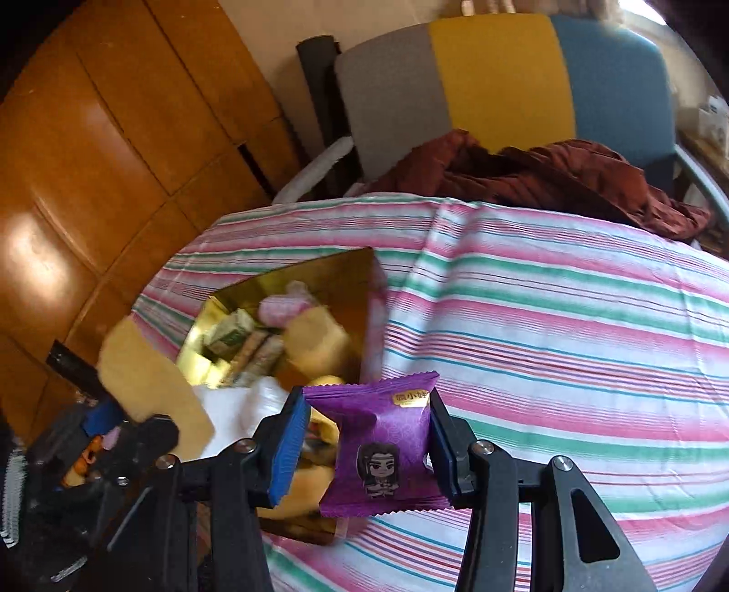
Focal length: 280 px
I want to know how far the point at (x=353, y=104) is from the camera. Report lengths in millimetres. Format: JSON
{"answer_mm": 768}

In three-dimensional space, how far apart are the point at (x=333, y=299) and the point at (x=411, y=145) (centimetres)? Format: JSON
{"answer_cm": 73.2}

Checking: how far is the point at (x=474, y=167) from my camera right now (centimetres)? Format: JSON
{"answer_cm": 44.2}

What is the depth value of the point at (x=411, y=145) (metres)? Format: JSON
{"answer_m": 0.784}

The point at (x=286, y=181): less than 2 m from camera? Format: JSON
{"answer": true}

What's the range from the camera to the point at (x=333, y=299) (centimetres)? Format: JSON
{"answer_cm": 33.9}

